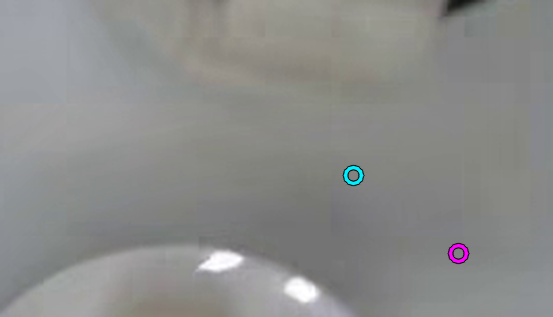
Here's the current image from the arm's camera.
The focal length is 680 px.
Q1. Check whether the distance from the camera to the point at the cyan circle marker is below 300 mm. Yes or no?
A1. no

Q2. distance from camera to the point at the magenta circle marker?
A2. 467 mm

